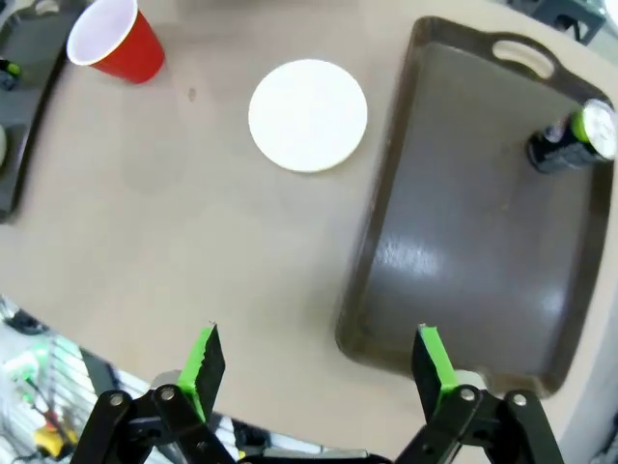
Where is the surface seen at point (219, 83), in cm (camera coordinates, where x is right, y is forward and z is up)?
(-10.6, 37.7, 18.4)

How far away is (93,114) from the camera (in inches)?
15.57

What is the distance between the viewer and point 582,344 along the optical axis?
0.33 meters

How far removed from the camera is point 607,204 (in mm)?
305

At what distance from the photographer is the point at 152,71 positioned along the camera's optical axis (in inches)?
14.76

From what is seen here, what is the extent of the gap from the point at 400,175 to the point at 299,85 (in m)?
0.14

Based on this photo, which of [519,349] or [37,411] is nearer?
[519,349]

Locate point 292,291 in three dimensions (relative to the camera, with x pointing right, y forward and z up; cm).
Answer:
(-1.9, 36.9, -5.5)

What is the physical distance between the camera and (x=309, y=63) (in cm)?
31.5

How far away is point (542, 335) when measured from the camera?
337 mm

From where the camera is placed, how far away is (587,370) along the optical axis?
1.087 ft

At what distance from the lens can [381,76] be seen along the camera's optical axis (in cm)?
35.9

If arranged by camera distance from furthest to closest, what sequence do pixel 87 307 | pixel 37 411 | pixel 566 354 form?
pixel 37 411, pixel 87 307, pixel 566 354

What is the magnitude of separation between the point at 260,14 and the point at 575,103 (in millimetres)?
415

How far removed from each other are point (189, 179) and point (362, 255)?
0.21 meters

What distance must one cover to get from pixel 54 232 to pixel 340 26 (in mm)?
466

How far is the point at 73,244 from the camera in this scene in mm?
397

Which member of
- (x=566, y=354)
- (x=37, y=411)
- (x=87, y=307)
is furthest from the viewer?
(x=37, y=411)

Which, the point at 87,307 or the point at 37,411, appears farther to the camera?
the point at 37,411

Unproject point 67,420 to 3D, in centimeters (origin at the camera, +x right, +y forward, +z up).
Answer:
(-53.4, 56.3, -40.0)

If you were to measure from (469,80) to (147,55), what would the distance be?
0.38 meters

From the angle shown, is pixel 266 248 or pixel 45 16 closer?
pixel 266 248

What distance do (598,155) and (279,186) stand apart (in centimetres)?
31.9
